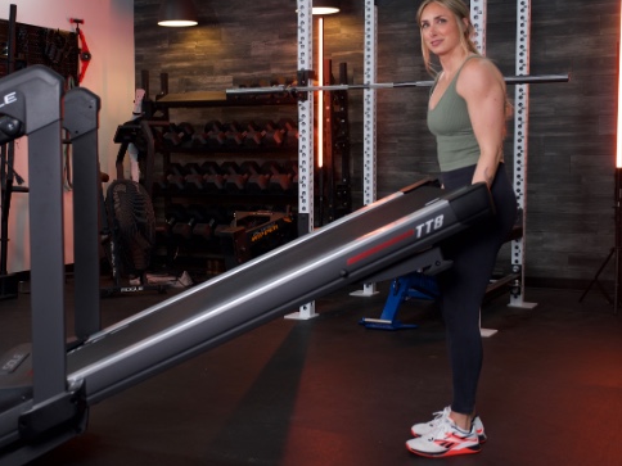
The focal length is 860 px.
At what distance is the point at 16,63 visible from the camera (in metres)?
6.37

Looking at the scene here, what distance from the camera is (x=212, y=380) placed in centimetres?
398

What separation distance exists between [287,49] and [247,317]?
542cm

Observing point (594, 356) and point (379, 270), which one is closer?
point (379, 270)

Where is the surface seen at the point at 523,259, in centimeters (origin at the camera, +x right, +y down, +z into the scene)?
(146, 18, 602)

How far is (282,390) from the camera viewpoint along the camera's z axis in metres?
3.81

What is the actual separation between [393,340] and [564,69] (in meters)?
2.93

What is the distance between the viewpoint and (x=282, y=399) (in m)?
3.67

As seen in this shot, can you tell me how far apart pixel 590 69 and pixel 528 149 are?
0.74 metres

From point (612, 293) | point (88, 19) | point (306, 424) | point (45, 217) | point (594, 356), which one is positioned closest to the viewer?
point (45, 217)

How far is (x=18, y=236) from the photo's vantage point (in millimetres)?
7087

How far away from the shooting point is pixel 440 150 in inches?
118

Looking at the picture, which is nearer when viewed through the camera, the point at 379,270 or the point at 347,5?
the point at 379,270

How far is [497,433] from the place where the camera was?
10.7ft

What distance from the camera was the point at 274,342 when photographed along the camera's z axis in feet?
15.7

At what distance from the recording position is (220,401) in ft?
12.0

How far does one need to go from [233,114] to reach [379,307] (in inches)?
110

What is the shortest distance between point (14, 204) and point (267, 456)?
474 cm

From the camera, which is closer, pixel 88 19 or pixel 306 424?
pixel 306 424

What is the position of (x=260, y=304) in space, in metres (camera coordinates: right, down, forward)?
(-0.15, 0.22, 2.57)

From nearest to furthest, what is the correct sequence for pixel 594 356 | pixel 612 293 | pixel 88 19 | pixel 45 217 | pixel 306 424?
pixel 45 217
pixel 306 424
pixel 594 356
pixel 612 293
pixel 88 19

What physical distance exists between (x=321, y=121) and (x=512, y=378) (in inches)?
95.6

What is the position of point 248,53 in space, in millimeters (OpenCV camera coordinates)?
(-573, -1652, 7800)
